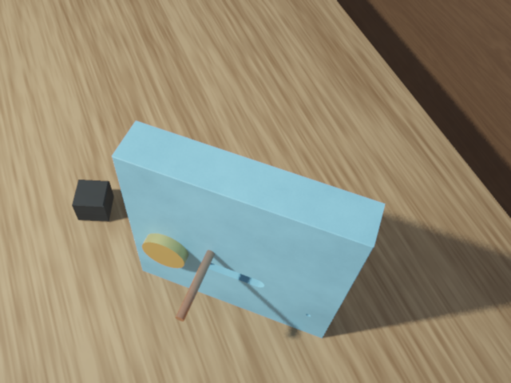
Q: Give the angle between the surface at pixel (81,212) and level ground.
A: 90°
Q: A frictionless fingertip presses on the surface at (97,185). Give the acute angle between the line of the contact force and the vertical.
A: 1°
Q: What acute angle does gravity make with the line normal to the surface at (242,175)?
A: 0°
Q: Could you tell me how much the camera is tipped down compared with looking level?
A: 56°
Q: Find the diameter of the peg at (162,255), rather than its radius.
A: 4 centimeters
